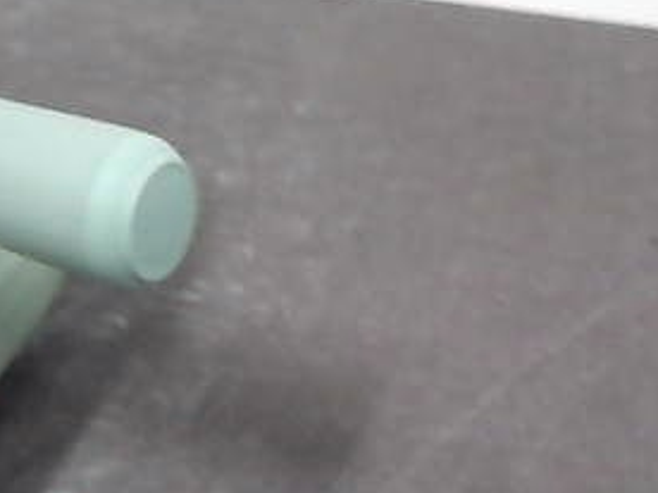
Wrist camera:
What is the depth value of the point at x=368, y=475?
Depth: 317 millimetres.
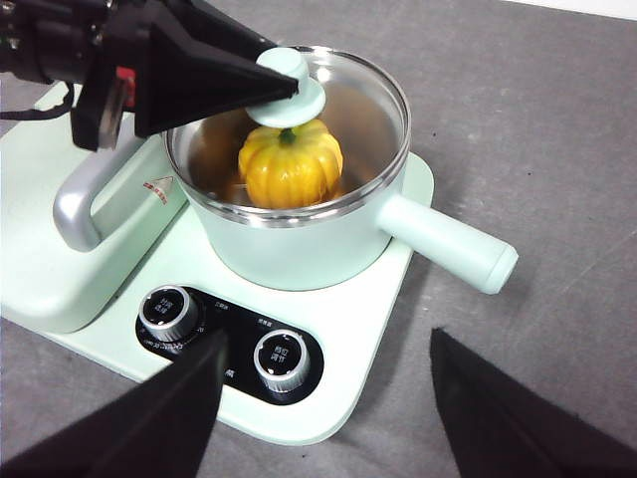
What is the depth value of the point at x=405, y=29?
Depth: 607 millimetres.
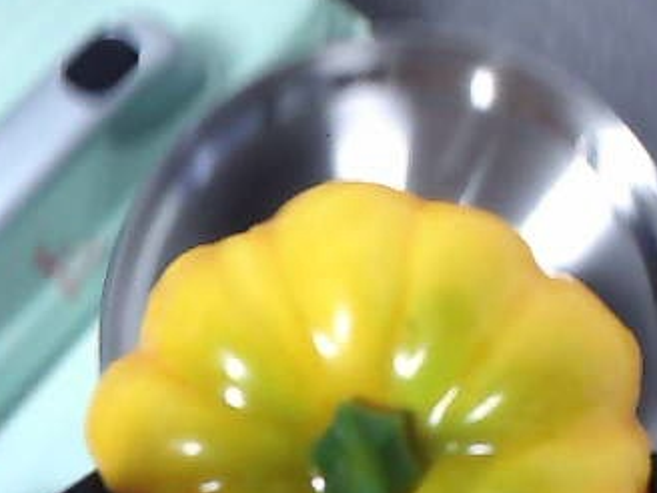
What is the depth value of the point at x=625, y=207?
Depth: 241 millimetres.
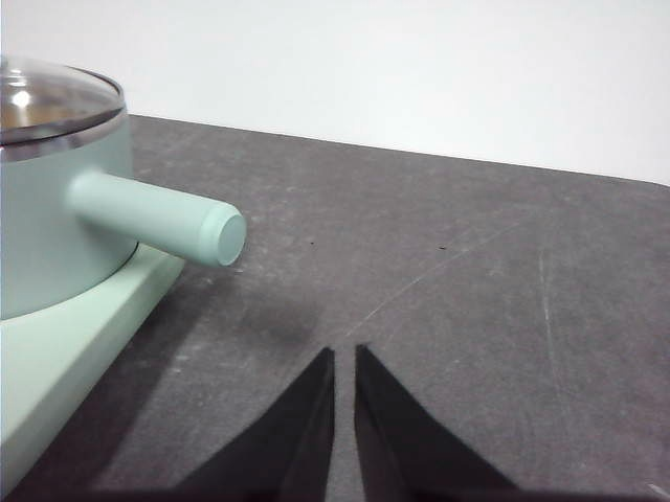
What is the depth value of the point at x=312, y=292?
Depth: 377 millimetres.
